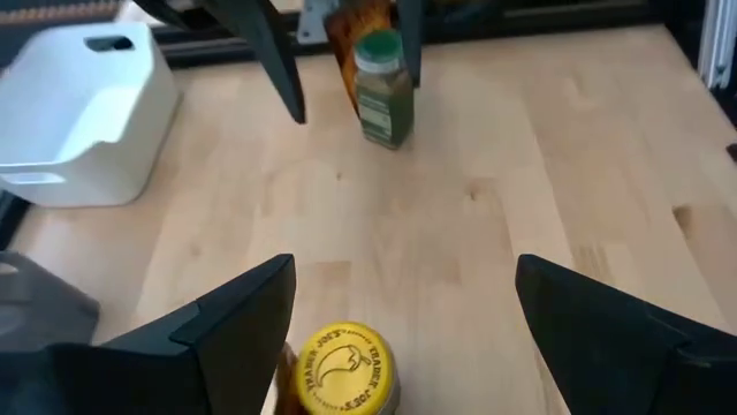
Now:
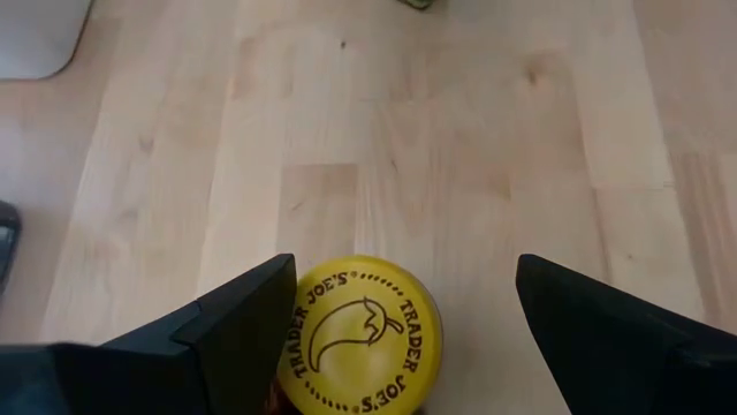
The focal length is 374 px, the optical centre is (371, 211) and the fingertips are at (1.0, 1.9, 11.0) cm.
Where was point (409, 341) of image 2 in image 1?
[373, 370]
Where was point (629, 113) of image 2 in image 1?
[541, 219]
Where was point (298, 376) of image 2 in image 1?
[310, 389]
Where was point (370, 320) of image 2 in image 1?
[352, 357]
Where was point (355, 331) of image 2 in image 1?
[342, 363]
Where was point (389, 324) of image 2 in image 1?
[363, 359]
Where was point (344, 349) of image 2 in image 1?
[336, 374]
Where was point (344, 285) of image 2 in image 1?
[338, 337]
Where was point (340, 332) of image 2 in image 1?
[334, 364]
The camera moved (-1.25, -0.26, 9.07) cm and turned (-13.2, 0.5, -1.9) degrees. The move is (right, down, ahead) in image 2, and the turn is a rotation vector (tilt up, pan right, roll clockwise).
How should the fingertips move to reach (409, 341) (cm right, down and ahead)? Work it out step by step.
In image 1: (373, 370)
Lens distortion: small
Without the rotation = (373, 370) rotated by (13.2, -0.5, 1.9) degrees = (366, 276)
Shift in y = 276 - 341 = -65 px
Pixels from centre = 276 - 211 = 65 px
Depth = (focal length * move down - pixels from centre * move ahead) / shift = (374 * (-0.26) - 65 * 9.07) / (-65) = (-97.24 - 589.55) / (-65) = -686.79 / (-65) = 10.6 cm
Right of the camera = (x - centre x) * depth / focal length = (409 - 371) * 10.6 / 374 = 1.1 cm
Down from the camera = (y - centre y) * depth / focal length = (341 - 211) * 10.6 / 374 = 3.7 cm
Offset = (right, down, depth) - fingertips = (1.1, 3.7, 10.6) - (1.0, 1.9, 11.0) = (0.1, 1.8, -0.4) cm
Between the fingers? maybe
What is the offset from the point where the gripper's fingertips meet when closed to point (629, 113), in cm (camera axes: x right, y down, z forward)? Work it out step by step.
In image 1: (541, 219)
Lens distortion: small
Without the rotation = (541, 219) rotated by (13.2, -0.5, 1.9) degrees = (542, 138)
Shift in x = 542 - 629 = -87 px
Pixels from centre = 542 - 371 = 171 px
Depth = (focal length * move right - pixels from centre * move ahead) / shift = (374 * (-1.25) - 171 * 9.07) / (-87) = (-467.5 - 1550.97) / (-87) = -2018.47 / (-87) = 23.2 cm
Right of the camera ~ 16.2 cm
Down from the camera ~ -6.1 cm
Offset = (right, down, depth) - fingertips = (16.2, -6.1, 23.2) - (1.0, 1.9, 11.0) = (15.2, -8.0, 12.2) cm
Between the fingers? no
